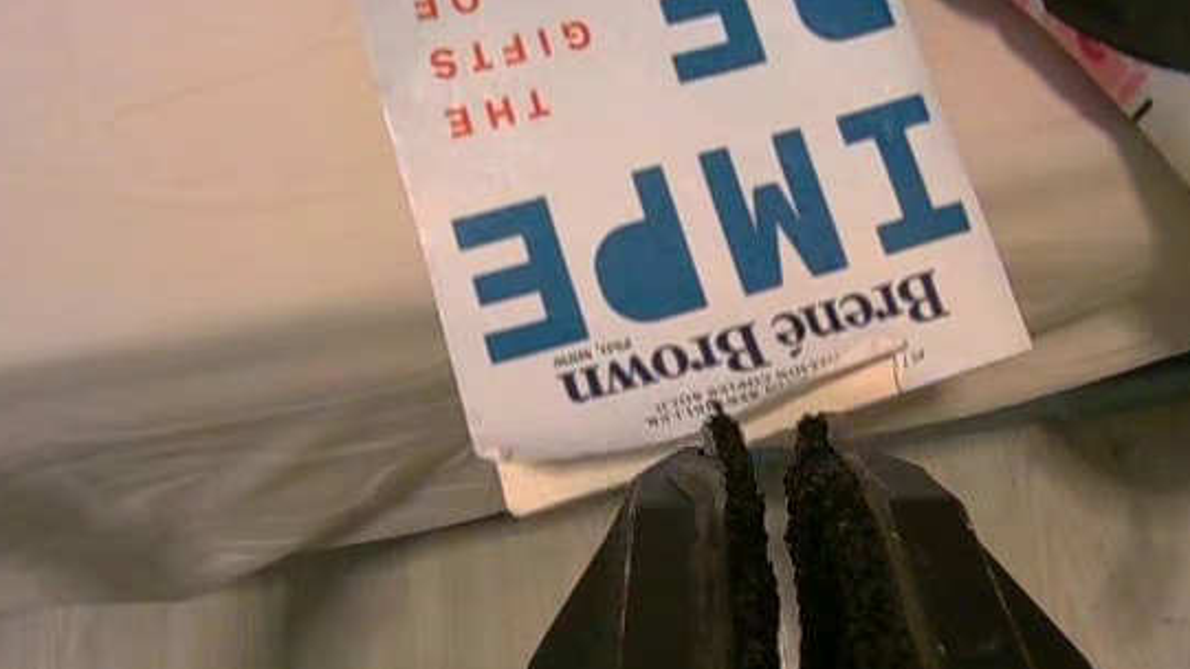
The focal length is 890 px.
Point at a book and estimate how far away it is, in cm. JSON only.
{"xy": [658, 139], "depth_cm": 24.0}
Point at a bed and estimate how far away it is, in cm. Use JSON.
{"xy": [174, 205], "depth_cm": 26.7}
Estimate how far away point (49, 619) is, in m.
0.689
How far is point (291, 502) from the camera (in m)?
0.391
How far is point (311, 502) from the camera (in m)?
0.394
